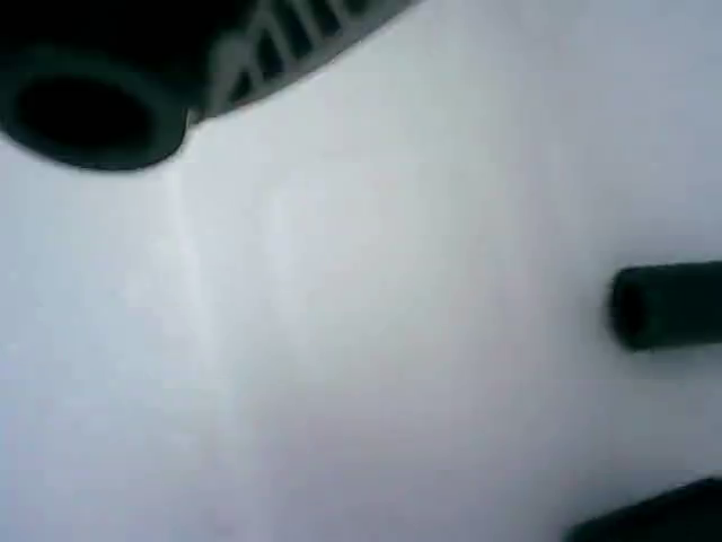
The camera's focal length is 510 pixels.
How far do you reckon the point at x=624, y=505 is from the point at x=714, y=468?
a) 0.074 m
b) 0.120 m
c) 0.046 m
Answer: c)
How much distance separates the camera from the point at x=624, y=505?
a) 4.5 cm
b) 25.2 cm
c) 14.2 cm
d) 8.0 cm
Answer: b)
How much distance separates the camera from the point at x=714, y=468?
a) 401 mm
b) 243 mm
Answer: b)
